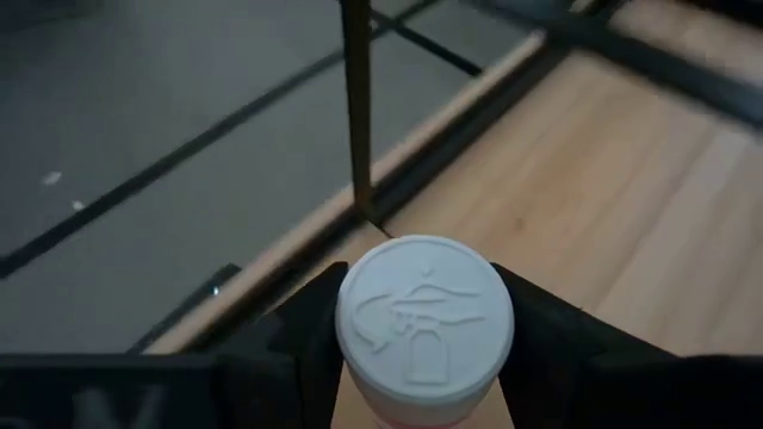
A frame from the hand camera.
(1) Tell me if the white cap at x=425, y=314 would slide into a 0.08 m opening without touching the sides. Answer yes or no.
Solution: Yes.
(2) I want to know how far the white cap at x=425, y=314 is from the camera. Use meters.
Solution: 0.079
